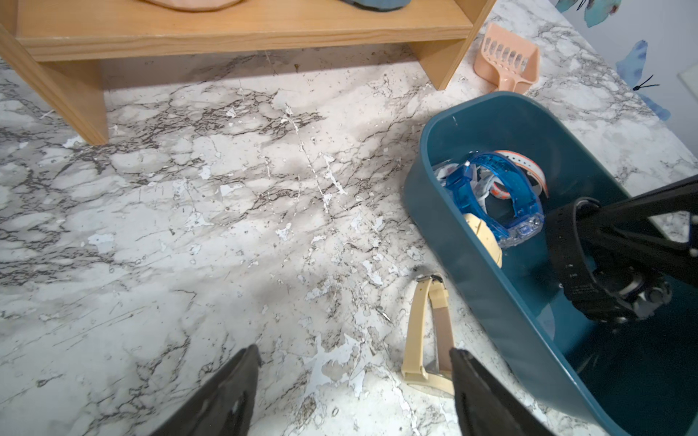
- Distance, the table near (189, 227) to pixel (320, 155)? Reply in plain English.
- Straight-line distance, the table near (189, 227) to pixel (320, 155): 12.6 centimeters.
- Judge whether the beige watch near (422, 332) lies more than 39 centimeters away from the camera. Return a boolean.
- False
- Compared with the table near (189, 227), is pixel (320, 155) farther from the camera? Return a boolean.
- True
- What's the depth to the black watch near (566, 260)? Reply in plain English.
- Looking through the camera, the black watch near (566, 260) is about 17.2 centimeters away.
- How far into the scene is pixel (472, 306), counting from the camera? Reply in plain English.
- The range from the camera to pixel (472, 306) is 20.0 centimeters.
